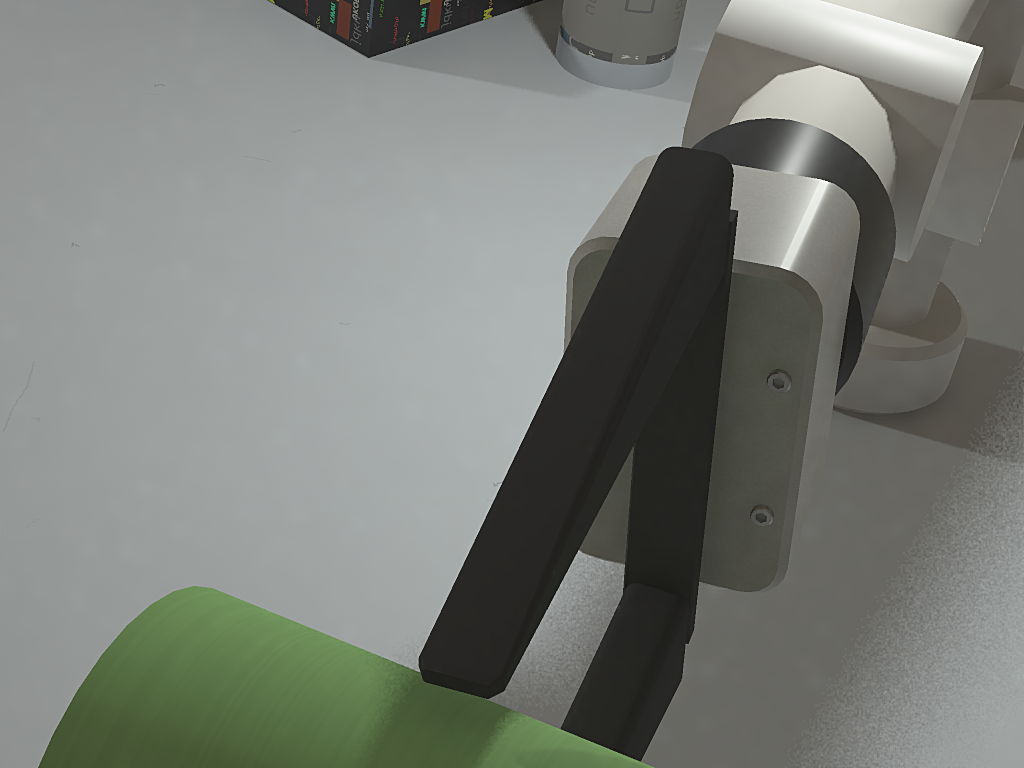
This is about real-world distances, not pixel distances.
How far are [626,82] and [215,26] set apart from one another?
226mm

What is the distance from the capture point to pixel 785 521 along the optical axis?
0.35 metres

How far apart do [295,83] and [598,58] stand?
0.17m

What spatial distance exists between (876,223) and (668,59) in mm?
539

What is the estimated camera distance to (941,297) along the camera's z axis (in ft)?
2.36

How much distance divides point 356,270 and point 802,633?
10.42 inches

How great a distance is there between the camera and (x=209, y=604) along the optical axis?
0.25m

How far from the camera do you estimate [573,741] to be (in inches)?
9.39

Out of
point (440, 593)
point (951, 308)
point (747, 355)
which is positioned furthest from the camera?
point (951, 308)

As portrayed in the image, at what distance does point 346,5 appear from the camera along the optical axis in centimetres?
89.9

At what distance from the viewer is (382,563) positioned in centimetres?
59.1

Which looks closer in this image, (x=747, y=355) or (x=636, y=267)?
(x=636, y=267)

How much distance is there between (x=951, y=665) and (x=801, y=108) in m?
0.24

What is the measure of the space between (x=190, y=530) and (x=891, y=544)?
0.863 ft

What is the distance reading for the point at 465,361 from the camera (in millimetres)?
694

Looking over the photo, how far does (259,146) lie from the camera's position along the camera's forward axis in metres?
0.81

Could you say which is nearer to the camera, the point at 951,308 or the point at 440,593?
the point at 440,593

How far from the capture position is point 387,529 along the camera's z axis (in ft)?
1.99

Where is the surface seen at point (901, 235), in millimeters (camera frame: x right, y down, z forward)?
(108, -41, 464)

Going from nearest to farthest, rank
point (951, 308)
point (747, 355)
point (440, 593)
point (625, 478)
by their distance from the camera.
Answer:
point (747, 355)
point (625, 478)
point (440, 593)
point (951, 308)

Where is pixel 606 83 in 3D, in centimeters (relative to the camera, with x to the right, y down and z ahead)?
(5.2, -16.5, 91.4)

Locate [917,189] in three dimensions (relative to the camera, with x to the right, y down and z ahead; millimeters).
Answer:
(110, -53, 453)

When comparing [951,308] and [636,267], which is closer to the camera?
[636,267]
